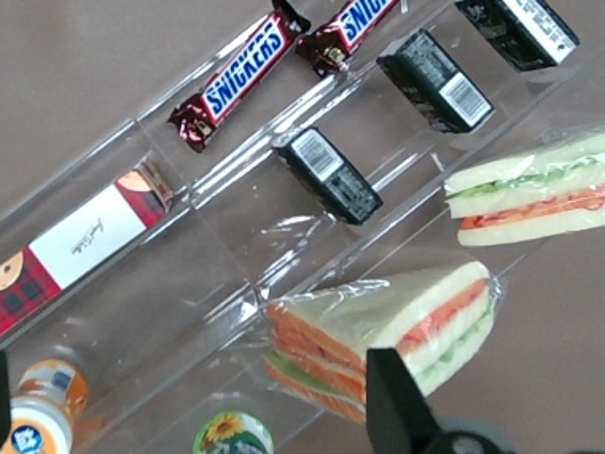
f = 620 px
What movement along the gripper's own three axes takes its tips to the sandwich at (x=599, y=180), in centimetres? right: 21 cm, up: 1 cm and forward: 18 cm
